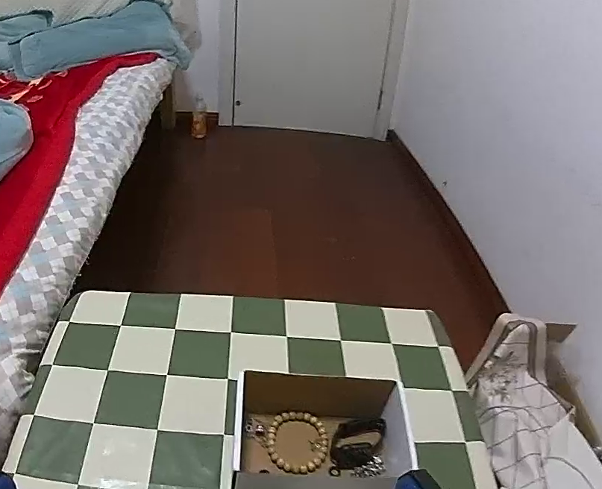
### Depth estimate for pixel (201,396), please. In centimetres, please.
51

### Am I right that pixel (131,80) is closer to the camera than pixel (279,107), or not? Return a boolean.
true

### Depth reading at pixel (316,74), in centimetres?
236

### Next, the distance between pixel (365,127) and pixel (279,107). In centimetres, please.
49

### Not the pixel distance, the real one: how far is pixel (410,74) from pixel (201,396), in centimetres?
218

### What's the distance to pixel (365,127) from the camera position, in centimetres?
256

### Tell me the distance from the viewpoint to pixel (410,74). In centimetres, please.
227

